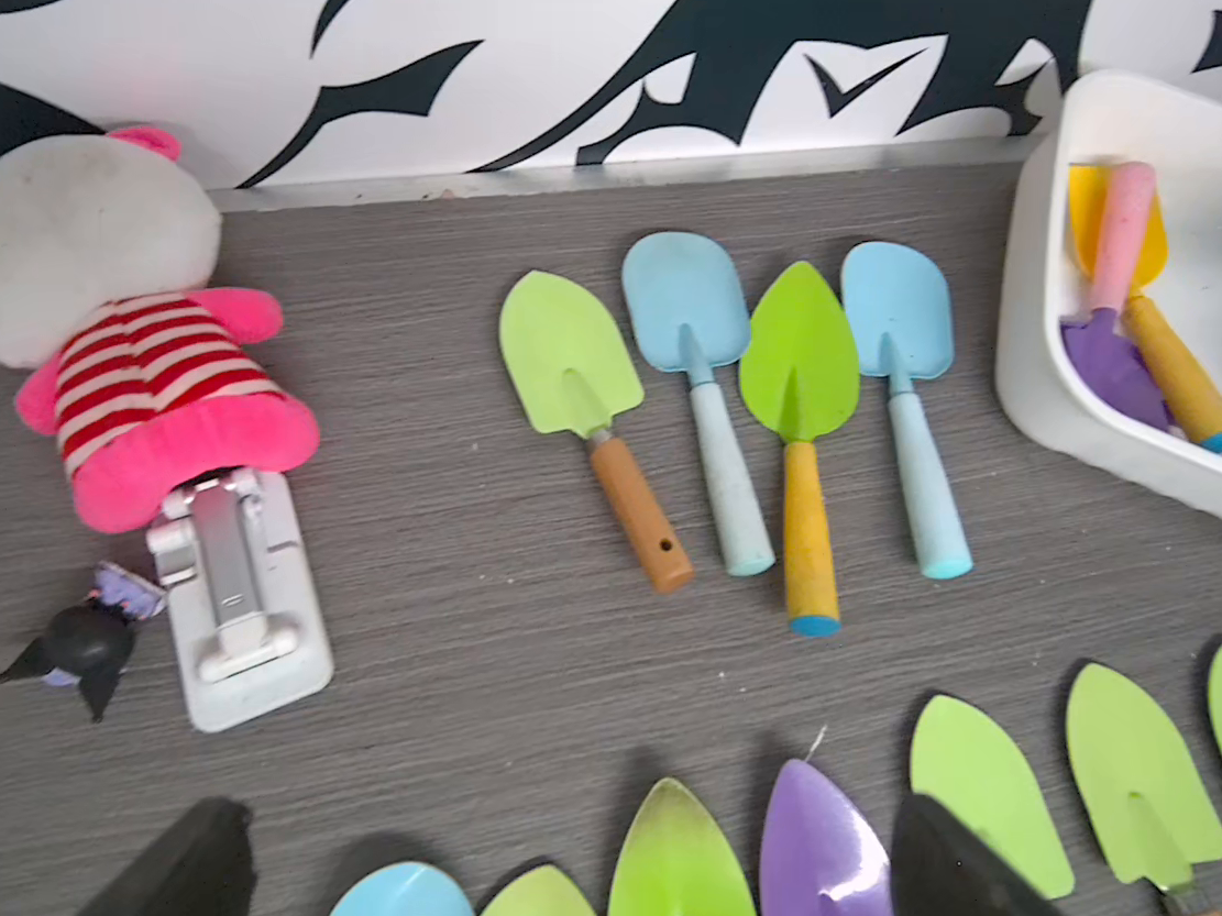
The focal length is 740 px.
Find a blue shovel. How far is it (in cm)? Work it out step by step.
Pixel: (894, 289)
Edges: (881, 242), (968, 571)
Size in pixels = √((968 − 881)² + (571 − 242)²) = 340 px
Physical size ≈ 20.0 cm
Distance from the camera = focal length × physical size / size in pixels = 740 × 20.0 / 340 = 43.5 cm
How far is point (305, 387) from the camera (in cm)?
41.5
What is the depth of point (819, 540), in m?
0.387
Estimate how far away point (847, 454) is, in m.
0.439
